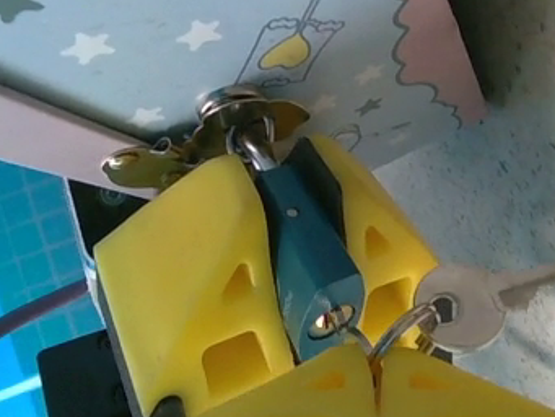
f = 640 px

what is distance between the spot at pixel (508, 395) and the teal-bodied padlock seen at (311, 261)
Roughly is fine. Roughly 35 millimeters.
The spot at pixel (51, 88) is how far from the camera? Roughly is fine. Roughly 93 millimeters.
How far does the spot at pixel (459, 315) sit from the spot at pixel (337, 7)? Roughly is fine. Roughly 57 millimeters.
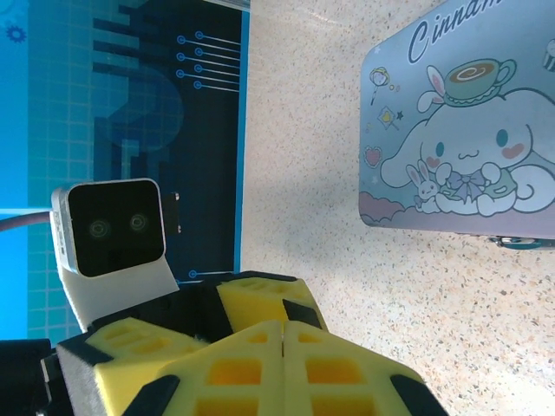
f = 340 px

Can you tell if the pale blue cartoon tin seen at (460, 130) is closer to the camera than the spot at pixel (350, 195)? Yes.
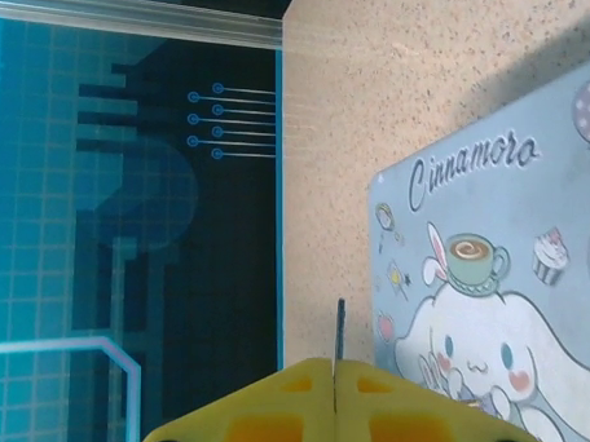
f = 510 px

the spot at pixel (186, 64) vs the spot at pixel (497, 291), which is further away The spot at pixel (186, 64).
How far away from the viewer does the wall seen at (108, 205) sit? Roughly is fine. Roughly 784 millimeters.
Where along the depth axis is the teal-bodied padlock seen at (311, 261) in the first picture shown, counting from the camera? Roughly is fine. Roughly 97 millimeters.
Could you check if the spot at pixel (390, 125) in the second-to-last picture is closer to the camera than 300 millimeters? Yes.
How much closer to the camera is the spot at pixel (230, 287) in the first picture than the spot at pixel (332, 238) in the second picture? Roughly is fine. 318 millimeters.
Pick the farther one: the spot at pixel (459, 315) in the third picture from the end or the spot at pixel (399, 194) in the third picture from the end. The spot at pixel (399, 194) in the third picture from the end.
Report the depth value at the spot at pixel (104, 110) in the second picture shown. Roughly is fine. Roughly 688 millimeters.
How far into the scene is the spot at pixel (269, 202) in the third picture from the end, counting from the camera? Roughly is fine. Roughly 102 millimeters.
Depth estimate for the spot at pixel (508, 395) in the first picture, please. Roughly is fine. Roughly 74 millimeters.
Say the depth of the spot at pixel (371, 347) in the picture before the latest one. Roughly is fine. Roughly 349 millimeters.
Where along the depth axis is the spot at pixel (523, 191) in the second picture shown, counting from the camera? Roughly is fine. Roughly 150 millimeters.
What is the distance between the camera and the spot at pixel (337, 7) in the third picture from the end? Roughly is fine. Roughly 99 millimeters.
